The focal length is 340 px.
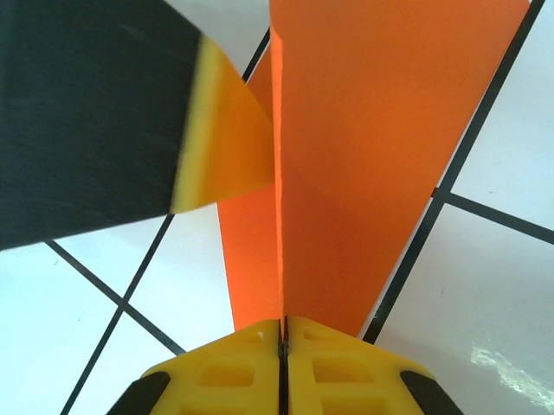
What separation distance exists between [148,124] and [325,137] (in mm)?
82

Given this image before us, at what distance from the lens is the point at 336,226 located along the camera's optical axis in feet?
0.409

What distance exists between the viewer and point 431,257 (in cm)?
11.4

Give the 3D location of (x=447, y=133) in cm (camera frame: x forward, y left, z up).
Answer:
(12.1, -6.1, 2.8)

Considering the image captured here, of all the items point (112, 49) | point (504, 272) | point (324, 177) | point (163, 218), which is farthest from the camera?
point (163, 218)

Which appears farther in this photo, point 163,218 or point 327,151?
point 163,218

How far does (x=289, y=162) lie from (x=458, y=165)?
6.0 cm

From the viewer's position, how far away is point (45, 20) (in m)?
0.053

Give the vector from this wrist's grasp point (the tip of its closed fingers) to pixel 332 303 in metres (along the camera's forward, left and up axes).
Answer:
(0.027, -0.018, 0.002)

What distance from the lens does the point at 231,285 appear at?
13.8cm

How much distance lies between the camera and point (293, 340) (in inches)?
2.99

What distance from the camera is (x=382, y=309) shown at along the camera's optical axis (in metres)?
0.116

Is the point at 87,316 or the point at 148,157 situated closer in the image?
the point at 148,157

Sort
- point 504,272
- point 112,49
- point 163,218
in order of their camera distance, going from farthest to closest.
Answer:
1. point 163,218
2. point 504,272
3. point 112,49

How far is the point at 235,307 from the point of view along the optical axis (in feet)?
0.444

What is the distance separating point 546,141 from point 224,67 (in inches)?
4.18

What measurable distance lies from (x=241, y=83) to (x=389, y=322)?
0.291 ft

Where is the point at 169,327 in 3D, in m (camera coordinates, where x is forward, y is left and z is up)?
(0.144, 0.045, -0.049)

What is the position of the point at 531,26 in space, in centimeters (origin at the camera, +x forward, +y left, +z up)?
(12.0, -9.0, 6.5)

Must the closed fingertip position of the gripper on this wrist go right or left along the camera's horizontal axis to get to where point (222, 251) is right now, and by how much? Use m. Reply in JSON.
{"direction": "left", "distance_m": 0.025}

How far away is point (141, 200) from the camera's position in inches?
2.53

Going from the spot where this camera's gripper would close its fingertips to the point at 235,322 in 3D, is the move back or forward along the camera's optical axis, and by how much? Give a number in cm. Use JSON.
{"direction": "forward", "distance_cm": 4.1}

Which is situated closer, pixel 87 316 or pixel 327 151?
pixel 327 151

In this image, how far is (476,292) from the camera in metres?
0.107

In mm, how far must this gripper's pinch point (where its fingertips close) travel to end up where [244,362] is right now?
26

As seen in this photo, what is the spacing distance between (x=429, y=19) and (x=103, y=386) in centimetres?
20.2

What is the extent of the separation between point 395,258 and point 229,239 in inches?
2.57
